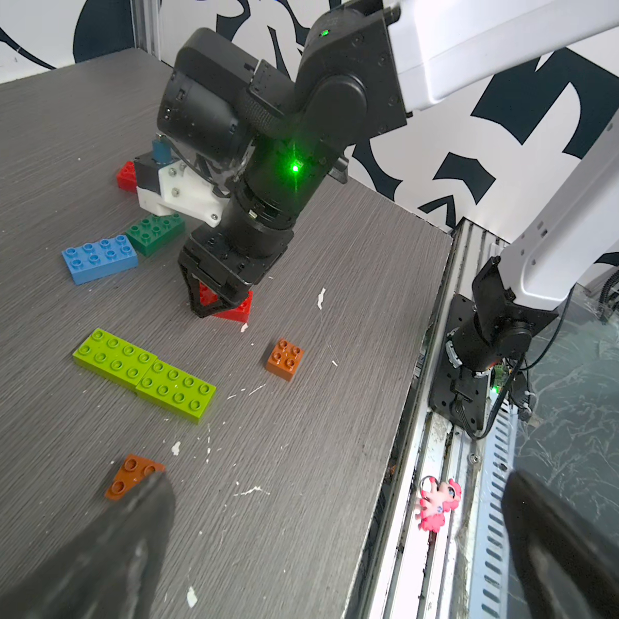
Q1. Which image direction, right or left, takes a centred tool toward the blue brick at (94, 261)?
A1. left

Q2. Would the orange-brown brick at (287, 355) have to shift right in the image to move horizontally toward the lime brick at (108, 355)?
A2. no

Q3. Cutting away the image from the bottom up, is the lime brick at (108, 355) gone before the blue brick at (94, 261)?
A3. yes

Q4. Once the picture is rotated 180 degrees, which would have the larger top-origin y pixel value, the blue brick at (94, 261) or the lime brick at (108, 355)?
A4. the blue brick

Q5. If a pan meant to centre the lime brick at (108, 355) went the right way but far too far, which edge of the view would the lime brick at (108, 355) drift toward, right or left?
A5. right

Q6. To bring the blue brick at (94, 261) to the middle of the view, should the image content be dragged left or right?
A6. right

